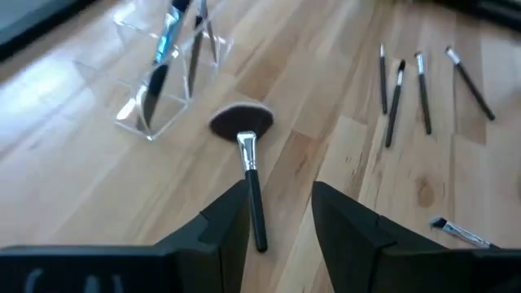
What's the offset between my fingertips and the dark handle seen at x=259, y=222, per axis of my own frame? Left 1.3 cm, down 8.2 cm and forward 9.6 cm.
What's the offset between my fingertips and the thin brush seen at x=438, y=223, per axis of my own frame? Right 15.8 cm, down 9.7 cm and forward 11.5 cm.
